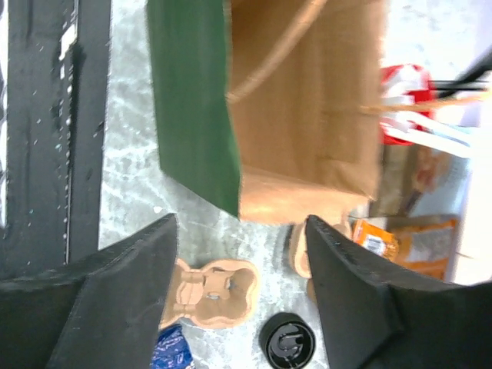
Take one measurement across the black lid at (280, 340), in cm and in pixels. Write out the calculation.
Physical size ≈ 9.5 cm
Edges: (260, 340), (314, 340)
Apparent size = 314 - 260 = 54 px
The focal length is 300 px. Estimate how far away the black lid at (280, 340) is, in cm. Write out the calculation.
Depth = focal length * physical size / apparent size = 300 * 9.5 / 54 = 52.8 cm
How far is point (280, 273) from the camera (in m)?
0.533
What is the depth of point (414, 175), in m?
0.545
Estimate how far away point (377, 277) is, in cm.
7.3
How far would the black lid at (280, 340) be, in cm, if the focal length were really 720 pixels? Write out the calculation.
Depth = focal length * physical size / apparent size = 720 * 9.5 / 54 = 126.7 cm
